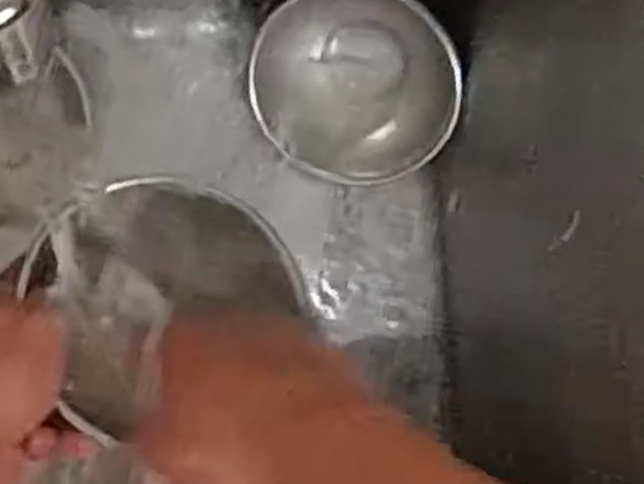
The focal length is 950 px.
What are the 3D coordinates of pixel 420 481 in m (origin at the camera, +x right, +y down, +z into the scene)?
(0.039, 0.093, 0.387)

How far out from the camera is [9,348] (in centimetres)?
44.9

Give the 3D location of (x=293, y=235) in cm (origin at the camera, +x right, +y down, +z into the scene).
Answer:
(-2.3, -0.6, 76.1)

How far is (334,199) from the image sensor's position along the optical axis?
0.757m

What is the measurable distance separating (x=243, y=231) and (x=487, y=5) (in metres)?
0.240

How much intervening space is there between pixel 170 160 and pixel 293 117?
0.103 m

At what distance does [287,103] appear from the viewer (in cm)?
73.8

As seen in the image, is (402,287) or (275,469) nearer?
(275,469)

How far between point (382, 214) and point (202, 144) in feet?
0.504

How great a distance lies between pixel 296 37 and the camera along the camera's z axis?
2.357ft

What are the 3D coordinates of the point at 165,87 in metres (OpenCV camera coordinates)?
(-0.123, -0.122, 0.740)

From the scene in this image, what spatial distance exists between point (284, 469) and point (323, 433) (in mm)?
23

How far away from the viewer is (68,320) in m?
0.473

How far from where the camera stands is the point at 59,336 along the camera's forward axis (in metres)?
0.468

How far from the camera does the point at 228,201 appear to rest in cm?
56.5

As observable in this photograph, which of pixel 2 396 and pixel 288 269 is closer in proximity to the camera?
pixel 2 396

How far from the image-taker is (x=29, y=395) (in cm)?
45.3

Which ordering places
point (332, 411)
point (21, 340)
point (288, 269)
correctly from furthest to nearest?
1. point (288, 269)
2. point (21, 340)
3. point (332, 411)

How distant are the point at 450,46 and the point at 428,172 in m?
0.129

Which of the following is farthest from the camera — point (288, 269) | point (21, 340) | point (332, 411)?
point (288, 269)

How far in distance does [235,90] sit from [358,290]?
0.187m

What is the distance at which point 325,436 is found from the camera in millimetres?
410
